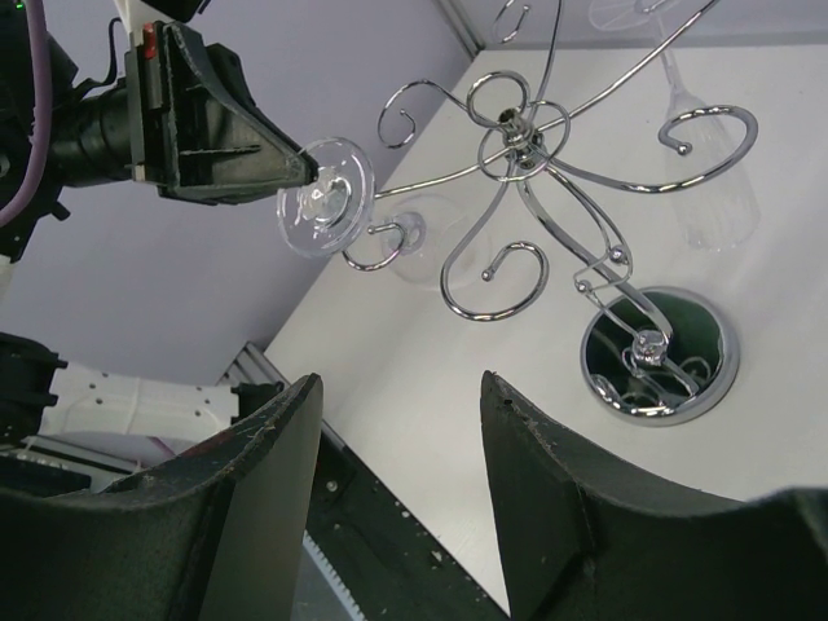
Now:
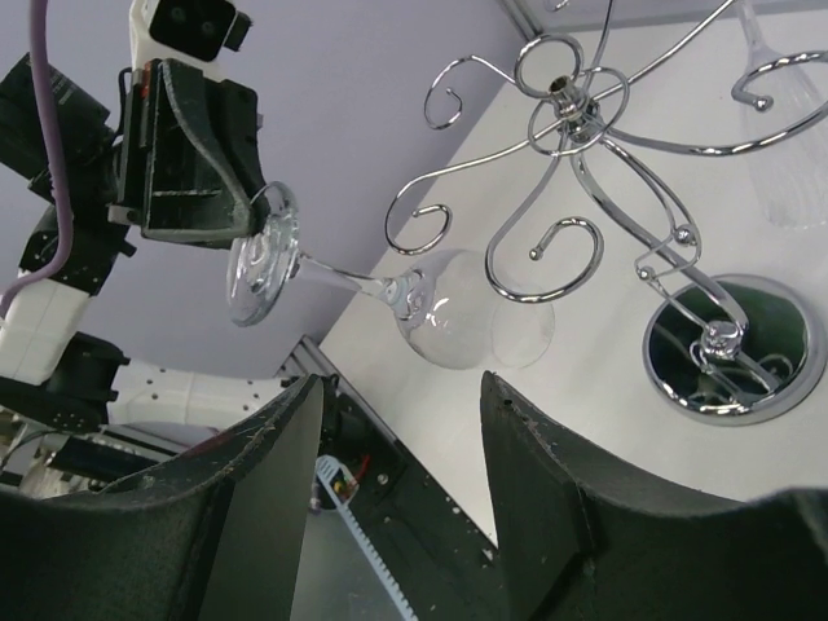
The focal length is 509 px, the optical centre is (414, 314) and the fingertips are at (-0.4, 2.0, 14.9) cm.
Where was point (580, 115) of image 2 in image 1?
[526, 145]
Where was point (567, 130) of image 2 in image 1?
[514, 157]
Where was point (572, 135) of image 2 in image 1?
[519, 162]
